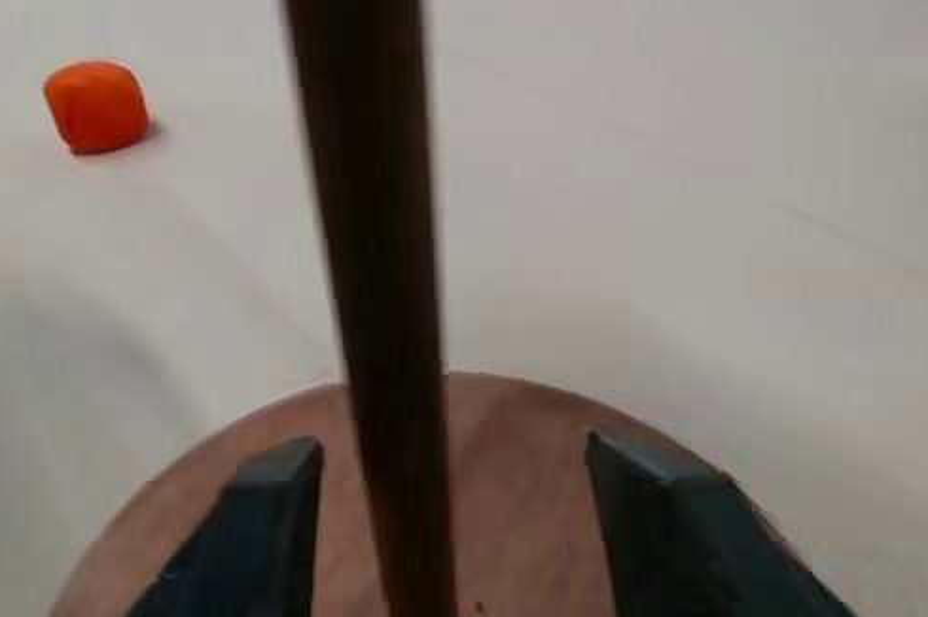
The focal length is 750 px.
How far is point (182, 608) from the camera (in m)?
0.065
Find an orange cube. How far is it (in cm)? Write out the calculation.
Pixel: (95, 105)
Endpoints: (54, 125), (141, 87)
Size in the image = sqrt((141 - 54)^2 + (125 - 87)^2) = 95 px
Physical size: about 4.1 cm
Distance from the camera = focal length * physical size / size in the image = 750 * 4.1 / 95 = 32.4 cm
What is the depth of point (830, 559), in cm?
16.5
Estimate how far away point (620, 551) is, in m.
0.093
